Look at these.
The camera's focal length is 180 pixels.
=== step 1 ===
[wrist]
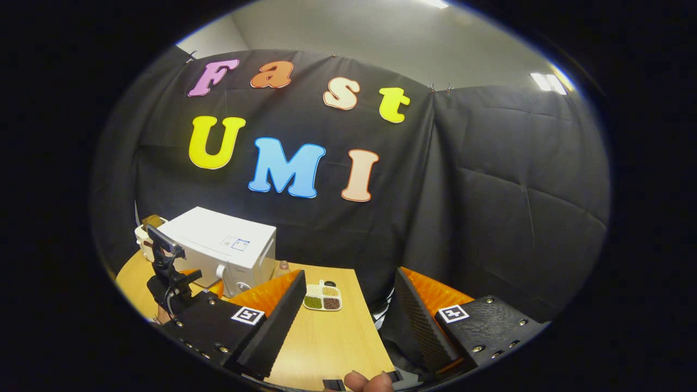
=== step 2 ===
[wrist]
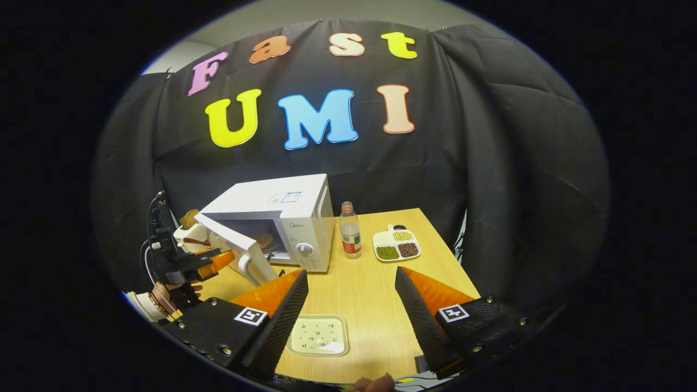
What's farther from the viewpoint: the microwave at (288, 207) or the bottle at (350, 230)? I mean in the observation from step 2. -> the bottle
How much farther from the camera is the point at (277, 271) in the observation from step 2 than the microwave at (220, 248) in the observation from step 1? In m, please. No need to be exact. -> 0.08 m
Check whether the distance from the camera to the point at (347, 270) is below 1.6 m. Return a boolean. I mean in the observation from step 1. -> true
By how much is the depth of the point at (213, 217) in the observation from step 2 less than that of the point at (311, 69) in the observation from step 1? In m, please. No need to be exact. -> 0.27 m
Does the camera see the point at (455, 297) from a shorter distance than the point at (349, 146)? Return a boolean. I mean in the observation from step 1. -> true
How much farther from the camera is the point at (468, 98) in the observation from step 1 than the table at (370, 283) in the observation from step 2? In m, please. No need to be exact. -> 0.28 m
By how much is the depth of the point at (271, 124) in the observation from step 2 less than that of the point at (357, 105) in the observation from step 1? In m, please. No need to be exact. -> 0.15 m
